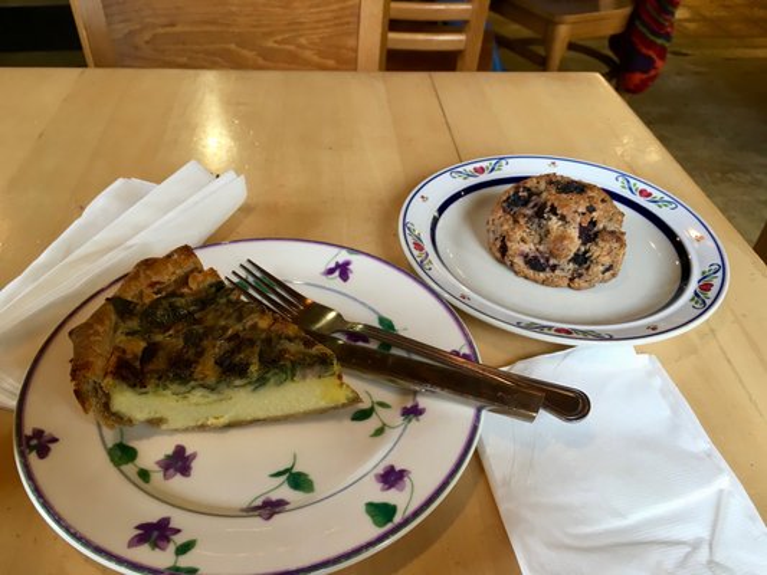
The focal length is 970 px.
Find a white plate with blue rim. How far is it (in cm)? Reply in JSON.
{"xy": [566, 316], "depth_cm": 49.8}
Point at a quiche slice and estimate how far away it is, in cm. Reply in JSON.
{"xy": [196, 355], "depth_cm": 42.6}
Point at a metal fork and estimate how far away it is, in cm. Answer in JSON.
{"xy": [336, 322], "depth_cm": 46.4}
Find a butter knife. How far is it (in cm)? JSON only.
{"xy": [435, 377], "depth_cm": 42.3}
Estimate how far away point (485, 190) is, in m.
0.581
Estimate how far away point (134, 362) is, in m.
0.419
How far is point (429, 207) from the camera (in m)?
0.549
